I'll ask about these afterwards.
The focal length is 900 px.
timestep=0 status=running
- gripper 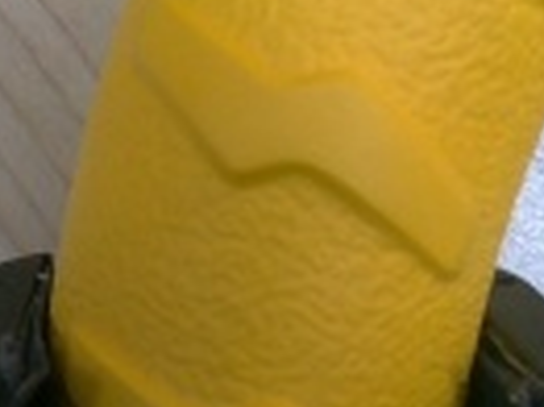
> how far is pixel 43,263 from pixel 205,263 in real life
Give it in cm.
About 4.6 centimetres
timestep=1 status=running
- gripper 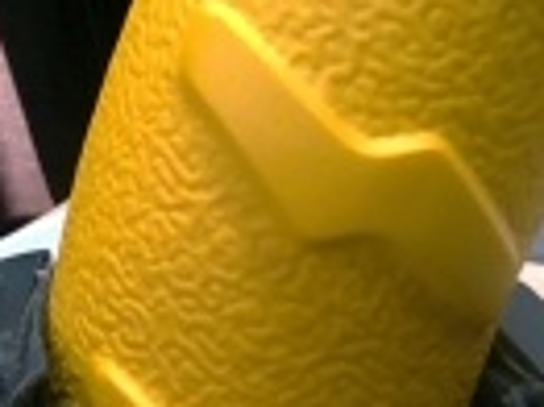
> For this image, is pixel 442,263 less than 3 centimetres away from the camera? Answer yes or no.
No
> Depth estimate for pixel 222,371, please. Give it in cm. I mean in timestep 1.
About 7.0 centimetres
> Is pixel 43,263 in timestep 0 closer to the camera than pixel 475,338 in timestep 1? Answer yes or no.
No
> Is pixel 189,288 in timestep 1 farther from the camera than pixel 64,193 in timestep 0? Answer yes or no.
No
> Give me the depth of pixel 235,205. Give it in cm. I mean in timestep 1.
About 6.7 centimetres
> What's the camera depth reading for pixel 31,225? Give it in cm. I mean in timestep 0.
About 10.9 centimetres
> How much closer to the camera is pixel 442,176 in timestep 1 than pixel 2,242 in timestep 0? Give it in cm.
4.2 centimetres
